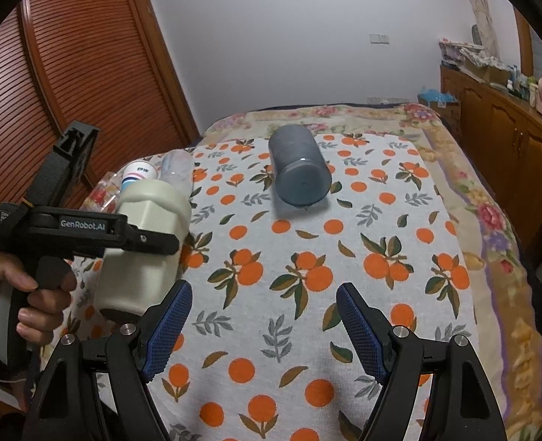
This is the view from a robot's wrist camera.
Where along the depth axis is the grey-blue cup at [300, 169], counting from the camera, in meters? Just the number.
0.229
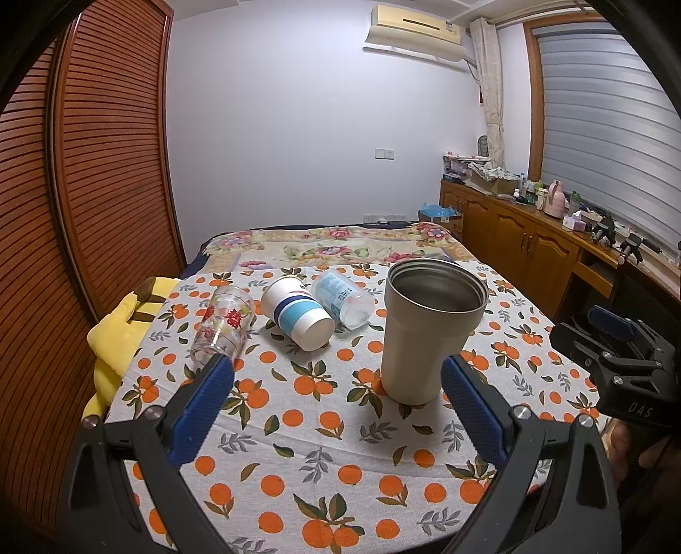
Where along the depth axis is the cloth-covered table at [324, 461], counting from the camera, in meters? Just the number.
0.194
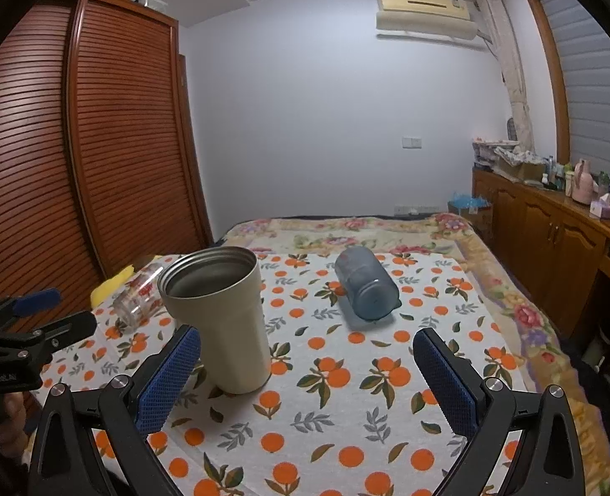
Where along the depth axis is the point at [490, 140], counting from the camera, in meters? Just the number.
1.752
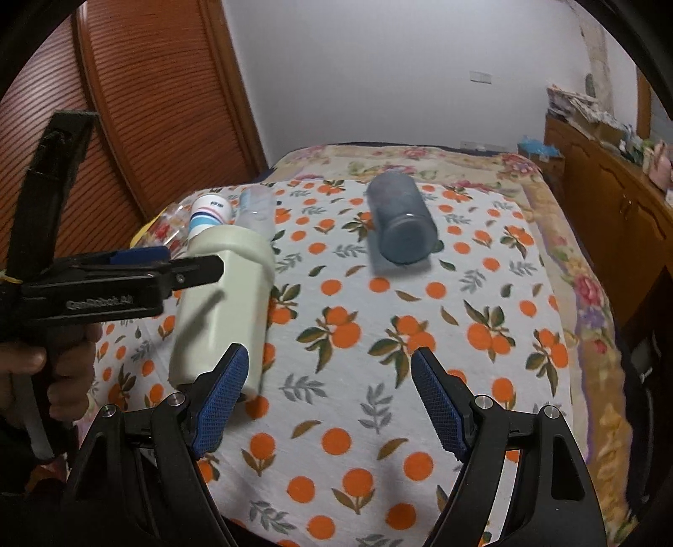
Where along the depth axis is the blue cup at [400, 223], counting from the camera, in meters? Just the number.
0.230
